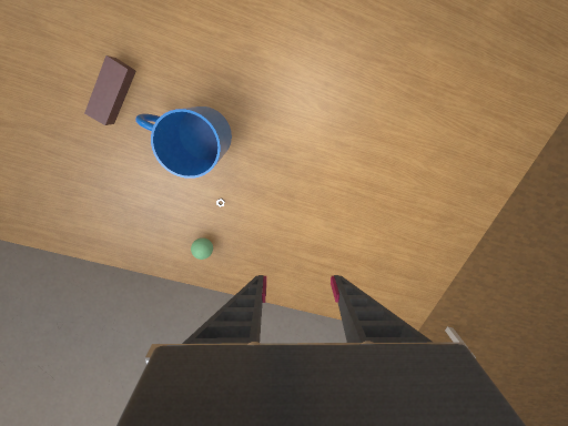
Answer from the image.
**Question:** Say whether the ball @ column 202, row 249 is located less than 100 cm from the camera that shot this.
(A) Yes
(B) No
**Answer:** (A)

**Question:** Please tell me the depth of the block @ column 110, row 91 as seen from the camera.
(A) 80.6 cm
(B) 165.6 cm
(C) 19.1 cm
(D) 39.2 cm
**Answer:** (D)

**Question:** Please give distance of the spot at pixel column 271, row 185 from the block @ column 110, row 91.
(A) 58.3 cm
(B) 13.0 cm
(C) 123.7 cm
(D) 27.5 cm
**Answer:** (D)

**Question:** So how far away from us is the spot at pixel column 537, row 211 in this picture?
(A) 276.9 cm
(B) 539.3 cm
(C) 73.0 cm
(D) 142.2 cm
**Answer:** (D)

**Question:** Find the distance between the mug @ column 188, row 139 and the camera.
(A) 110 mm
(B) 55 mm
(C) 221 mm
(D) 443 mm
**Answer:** (D)

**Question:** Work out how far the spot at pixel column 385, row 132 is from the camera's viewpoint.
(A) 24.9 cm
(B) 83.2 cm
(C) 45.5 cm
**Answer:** (C)

